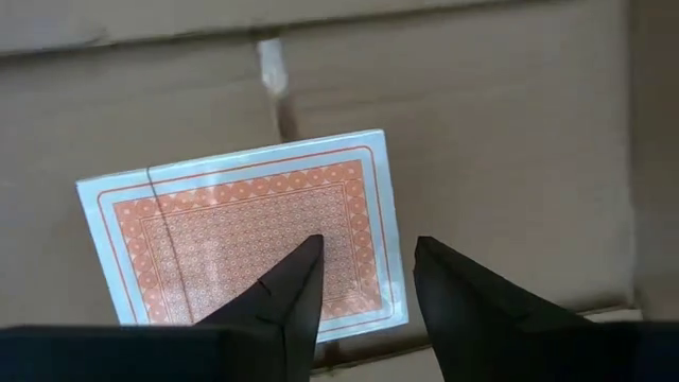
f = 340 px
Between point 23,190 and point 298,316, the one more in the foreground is point 298,316.
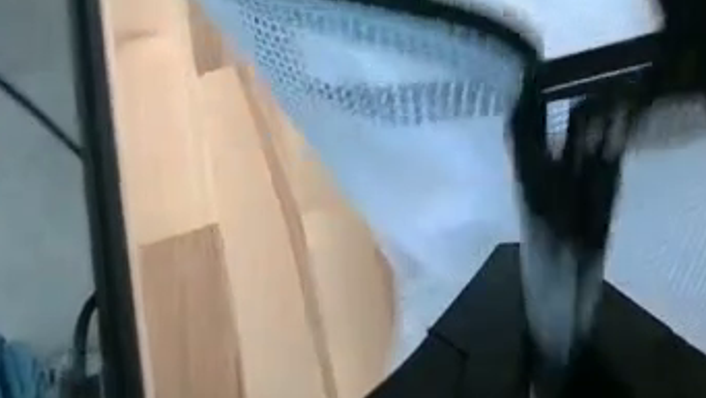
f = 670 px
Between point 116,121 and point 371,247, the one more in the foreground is point 371,247.
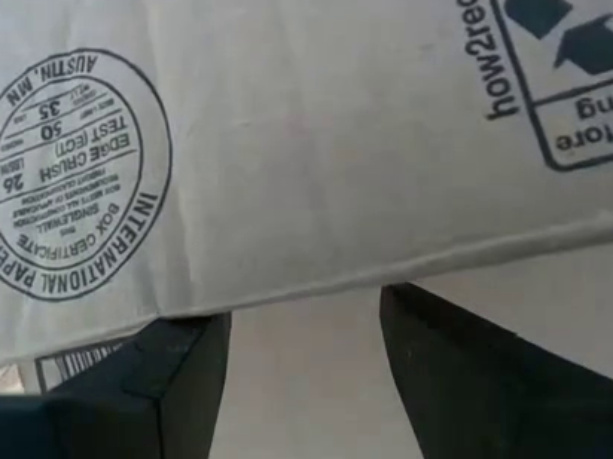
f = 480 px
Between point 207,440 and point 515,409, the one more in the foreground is point 515,409.
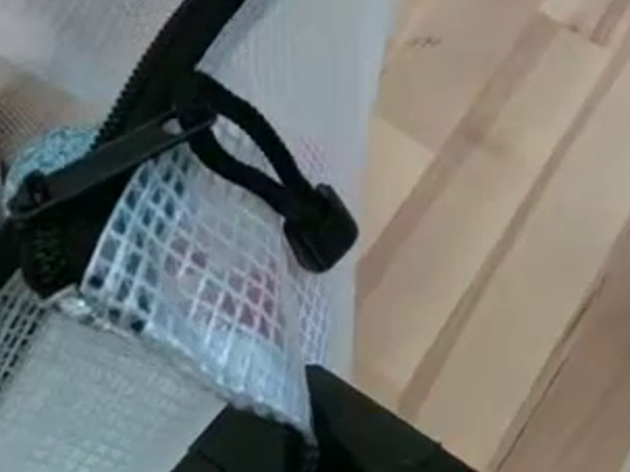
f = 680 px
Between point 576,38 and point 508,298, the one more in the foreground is point 508,298.
